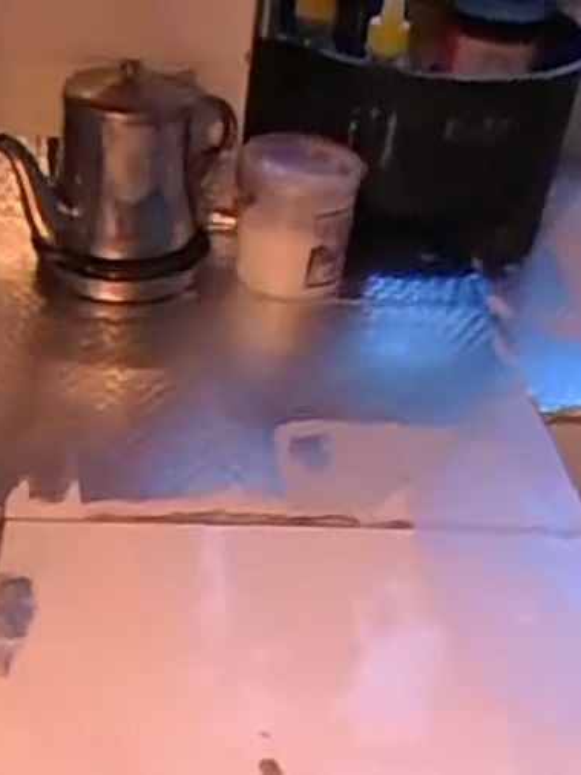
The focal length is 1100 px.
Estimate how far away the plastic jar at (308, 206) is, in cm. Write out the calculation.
Edge pixels: (300, 133), (300, 299)
Real span ~ 12.4 cm
Span in pixels = 299 - 133 = 166 px
Distance = focal length * real span / span in pixels = 1100 * 12.4 / 166 = 82.2 cm
